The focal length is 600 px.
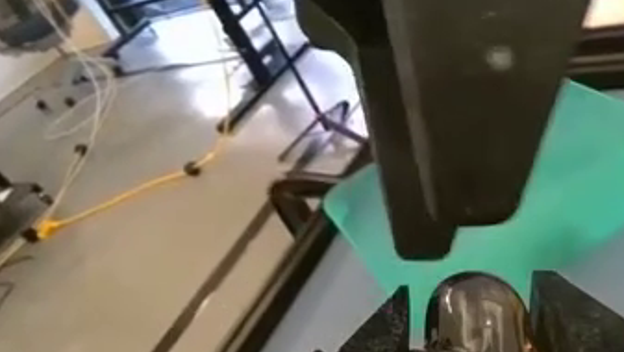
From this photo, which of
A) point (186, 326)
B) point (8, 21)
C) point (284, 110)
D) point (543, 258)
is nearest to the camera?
point (543, 258)

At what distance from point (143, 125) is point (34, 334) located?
4.890 feet

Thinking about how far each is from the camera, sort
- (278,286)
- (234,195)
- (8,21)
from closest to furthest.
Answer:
(278,286), (234,195), (8,21)

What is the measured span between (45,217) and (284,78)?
4.447ft

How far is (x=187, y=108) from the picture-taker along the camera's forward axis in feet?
11.224

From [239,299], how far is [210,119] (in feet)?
4.819

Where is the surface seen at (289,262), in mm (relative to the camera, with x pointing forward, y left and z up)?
(460, 16, -66)

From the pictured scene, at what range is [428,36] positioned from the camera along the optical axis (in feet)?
0.261

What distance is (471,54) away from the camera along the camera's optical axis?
0.080 metres

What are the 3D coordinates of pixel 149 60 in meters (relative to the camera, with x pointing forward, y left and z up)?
(4.347, 1.094, 0.786)

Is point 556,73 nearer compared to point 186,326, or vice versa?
point 556,73

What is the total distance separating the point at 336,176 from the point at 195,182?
88.65 inches

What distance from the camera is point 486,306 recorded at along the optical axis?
0.092 metres

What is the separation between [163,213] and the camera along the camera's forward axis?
2597mm

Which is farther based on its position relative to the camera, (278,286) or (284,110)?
(284,110)

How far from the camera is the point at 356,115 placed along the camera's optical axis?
2495mm

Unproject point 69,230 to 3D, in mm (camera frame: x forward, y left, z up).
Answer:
(2899, 1092, -255)

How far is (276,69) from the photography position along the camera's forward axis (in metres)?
3.211

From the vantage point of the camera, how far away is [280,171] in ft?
7.939

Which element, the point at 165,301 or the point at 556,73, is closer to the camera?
the point at 556,73

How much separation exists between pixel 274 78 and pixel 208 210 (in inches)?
39.13

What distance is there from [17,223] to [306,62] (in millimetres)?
1636

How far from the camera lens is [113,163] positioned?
10.790 ft
